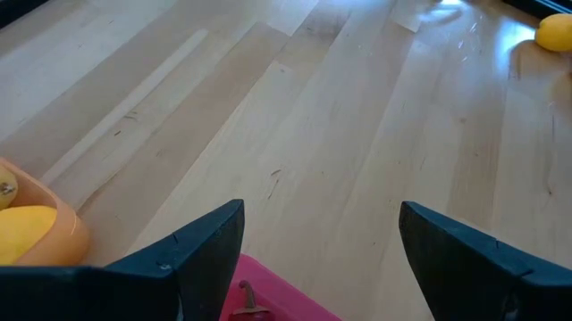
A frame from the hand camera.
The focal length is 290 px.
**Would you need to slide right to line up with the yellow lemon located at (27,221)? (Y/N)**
N

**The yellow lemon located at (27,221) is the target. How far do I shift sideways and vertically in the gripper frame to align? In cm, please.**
left: 16.4 cm / down: 3.5 cm

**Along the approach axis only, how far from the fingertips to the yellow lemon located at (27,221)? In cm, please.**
5.0 cm

